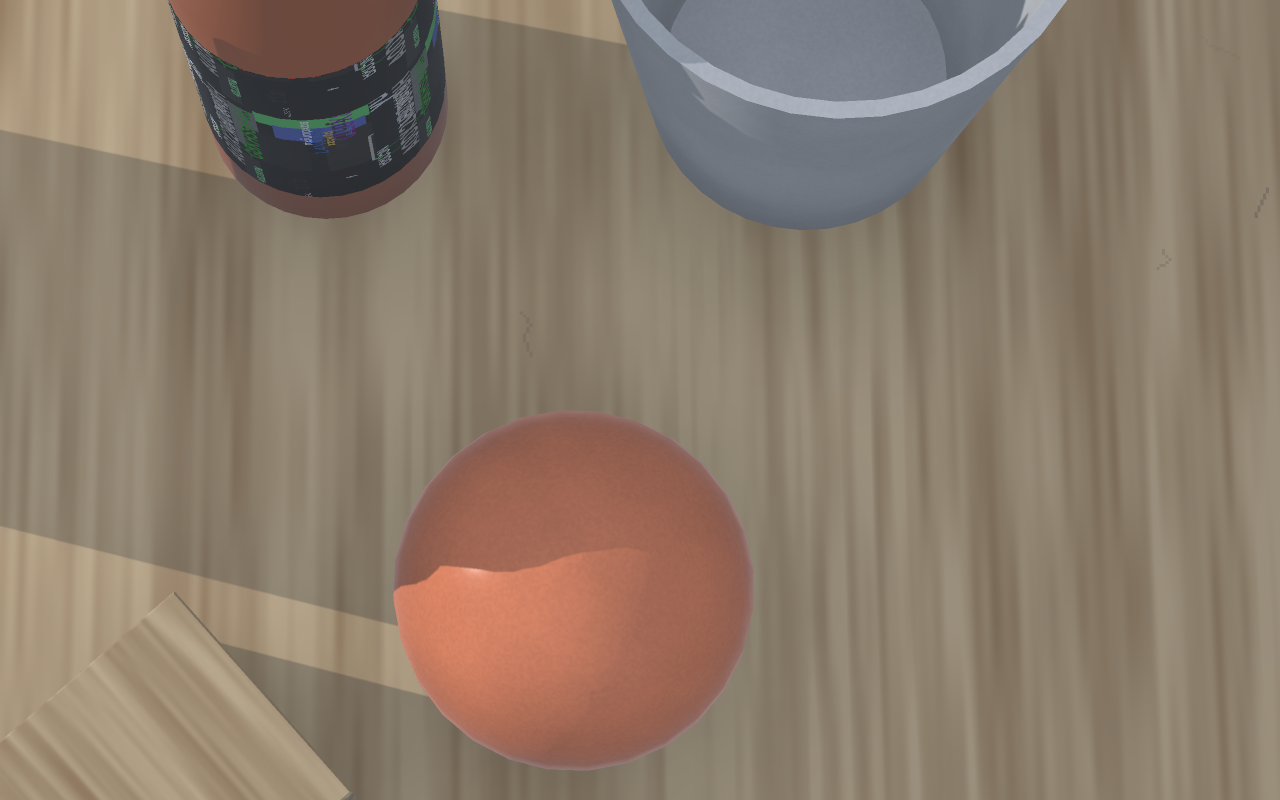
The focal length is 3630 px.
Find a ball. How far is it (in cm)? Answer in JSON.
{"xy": [573, 590], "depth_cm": 64.0}
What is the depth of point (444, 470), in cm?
66.5
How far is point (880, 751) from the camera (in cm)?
70.0
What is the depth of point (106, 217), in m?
0.72
